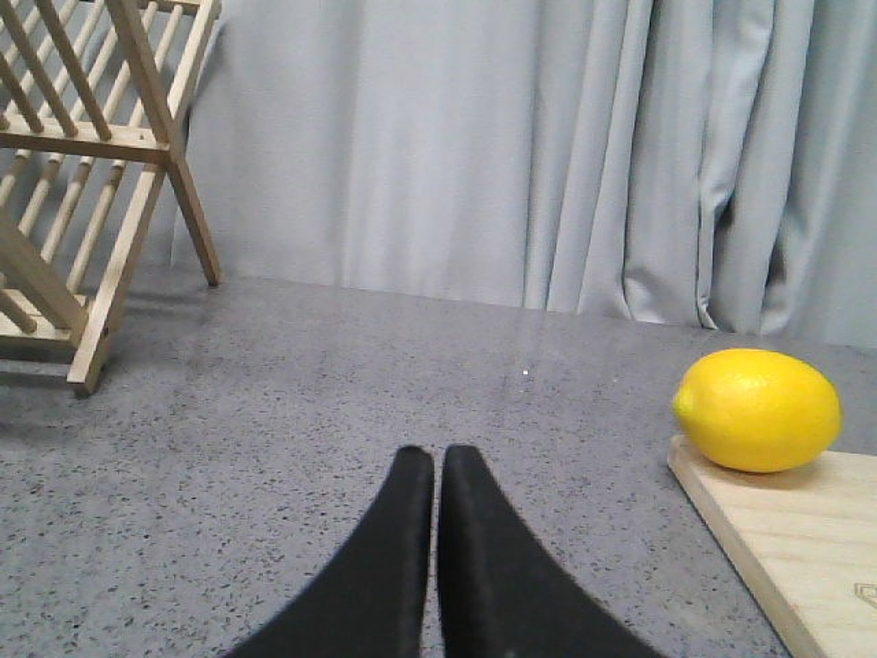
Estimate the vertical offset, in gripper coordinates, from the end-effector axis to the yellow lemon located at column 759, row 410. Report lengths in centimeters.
It's 9.4 cm down in the gripper's frame.

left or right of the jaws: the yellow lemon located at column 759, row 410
Hmm, right.

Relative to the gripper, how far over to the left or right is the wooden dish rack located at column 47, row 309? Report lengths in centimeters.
I'd say 21.1 cm to the left.

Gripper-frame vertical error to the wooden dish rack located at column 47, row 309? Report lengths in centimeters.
It's 6.3 cm down.

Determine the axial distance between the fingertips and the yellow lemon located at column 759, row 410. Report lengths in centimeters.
Something like 19.2 cm.

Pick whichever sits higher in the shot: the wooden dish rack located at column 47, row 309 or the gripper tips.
The wooden dish rack located at column 47, row 309 is higher in the shot.

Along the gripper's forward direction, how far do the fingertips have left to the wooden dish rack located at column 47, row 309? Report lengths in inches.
10.0 in.

